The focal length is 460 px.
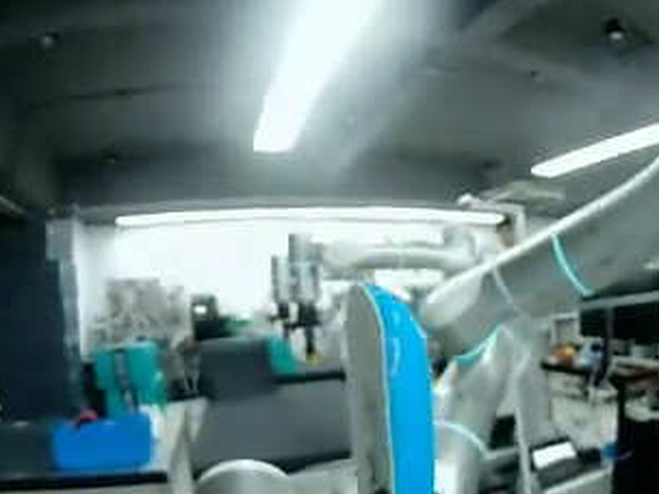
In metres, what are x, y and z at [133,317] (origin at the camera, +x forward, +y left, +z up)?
(4.976, 2.311, -0.721)

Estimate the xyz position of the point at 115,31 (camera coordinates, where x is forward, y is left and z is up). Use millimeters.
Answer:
(2793, 1569, 1601)

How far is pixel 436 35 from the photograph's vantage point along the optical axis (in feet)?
9.466

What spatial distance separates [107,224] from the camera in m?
5.102

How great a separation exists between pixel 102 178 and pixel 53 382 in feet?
13.312

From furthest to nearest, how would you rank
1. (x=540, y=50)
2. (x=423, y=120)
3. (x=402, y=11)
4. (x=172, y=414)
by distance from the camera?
(x=423, y=120) > (x=540, y=50) > (x=402, y=11) > (x=172, y=414)

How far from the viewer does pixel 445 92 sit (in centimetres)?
378.2

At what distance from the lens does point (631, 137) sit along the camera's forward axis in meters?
3.425

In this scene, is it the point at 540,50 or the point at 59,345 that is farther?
the point at 540,50

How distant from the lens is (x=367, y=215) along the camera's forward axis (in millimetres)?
5354

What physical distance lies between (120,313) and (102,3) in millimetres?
3595

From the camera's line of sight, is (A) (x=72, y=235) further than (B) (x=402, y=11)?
Yes

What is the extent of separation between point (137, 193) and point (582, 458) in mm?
4964

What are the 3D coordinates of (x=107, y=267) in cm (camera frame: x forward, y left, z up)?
(505.2, 267.3, -13.6)

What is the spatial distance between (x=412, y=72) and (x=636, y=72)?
1921 mm

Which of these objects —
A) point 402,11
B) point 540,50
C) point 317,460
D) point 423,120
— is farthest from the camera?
point 423,120

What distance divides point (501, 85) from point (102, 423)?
3722 mm

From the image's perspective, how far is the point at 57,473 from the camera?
41.44 inches

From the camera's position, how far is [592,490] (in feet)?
5.179

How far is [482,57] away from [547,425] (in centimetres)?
271.0

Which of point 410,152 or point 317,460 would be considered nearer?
point 317,460

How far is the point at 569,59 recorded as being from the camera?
3113 millimetres

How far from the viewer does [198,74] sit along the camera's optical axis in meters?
3.492
